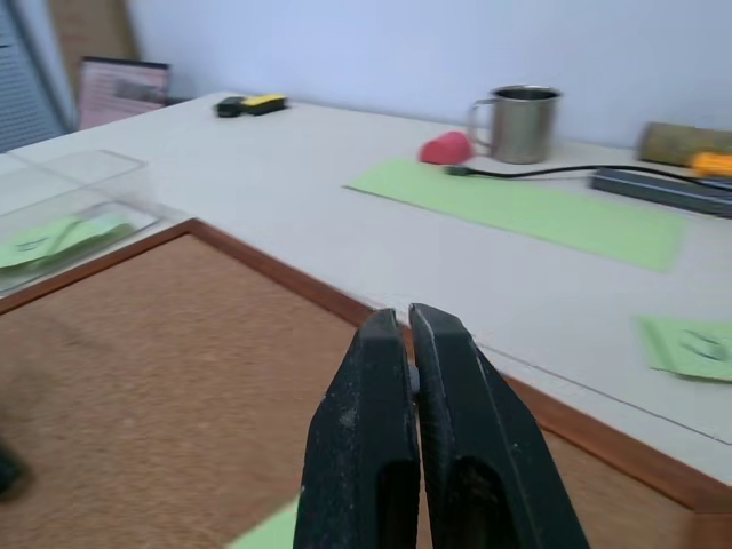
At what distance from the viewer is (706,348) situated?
25.4 centimetres

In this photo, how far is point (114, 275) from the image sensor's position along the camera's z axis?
32.9cm

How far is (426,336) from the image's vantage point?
0.266 ft

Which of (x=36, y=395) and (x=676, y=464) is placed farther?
(x=36, y=395)

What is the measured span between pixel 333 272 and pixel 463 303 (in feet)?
0.316

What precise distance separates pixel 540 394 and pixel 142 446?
0.187 m

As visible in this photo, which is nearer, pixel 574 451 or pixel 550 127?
pixel 574 451

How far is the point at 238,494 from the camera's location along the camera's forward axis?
0.182 metres

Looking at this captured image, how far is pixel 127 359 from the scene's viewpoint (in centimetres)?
25.0

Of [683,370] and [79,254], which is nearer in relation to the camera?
[683,370]

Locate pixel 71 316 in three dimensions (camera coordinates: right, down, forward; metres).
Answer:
(-0.186, 0.026, 0.288)

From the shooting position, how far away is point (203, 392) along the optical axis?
0.227 m

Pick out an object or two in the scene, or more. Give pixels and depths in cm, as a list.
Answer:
- metal mug (524,125): 49.2 cm

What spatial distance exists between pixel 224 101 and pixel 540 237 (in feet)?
1.965

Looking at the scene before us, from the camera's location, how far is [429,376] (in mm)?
74

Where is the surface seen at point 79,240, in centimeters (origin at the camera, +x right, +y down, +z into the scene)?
(-23.4, -2.9, 37.2)

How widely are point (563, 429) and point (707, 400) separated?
0.088 meters

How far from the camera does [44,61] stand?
3.636 ft
